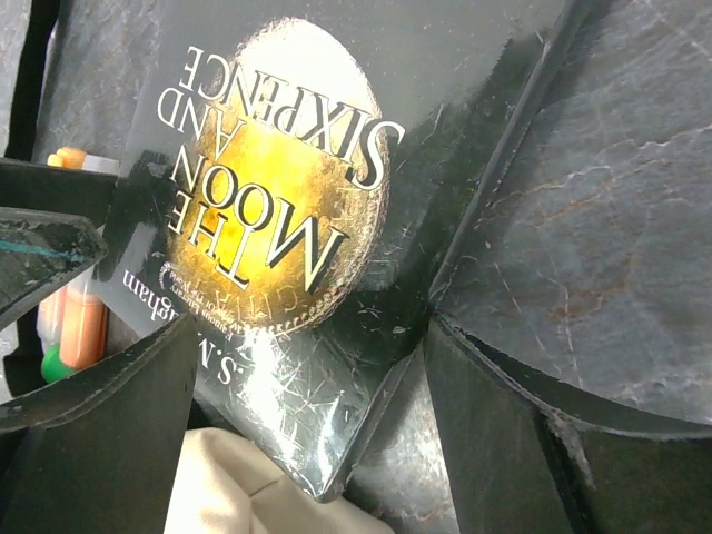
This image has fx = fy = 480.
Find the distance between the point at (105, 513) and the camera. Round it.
8 cm.
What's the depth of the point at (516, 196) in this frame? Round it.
15 cm.
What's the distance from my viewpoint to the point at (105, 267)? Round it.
21 cm.
